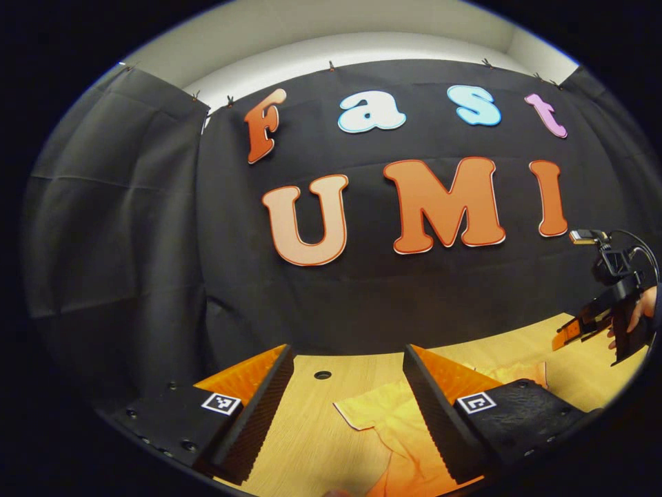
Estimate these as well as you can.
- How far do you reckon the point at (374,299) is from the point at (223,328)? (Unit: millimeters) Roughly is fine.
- Roughly 623 millimetres
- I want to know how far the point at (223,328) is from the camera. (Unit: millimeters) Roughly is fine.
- Roughly 781 millimetres
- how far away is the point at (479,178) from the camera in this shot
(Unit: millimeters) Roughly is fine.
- Roughly 567 millimetres
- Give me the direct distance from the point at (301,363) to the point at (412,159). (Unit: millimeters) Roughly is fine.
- Roughly 873 millimetres
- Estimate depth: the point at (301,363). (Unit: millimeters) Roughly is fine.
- Roughly 683 millimetres
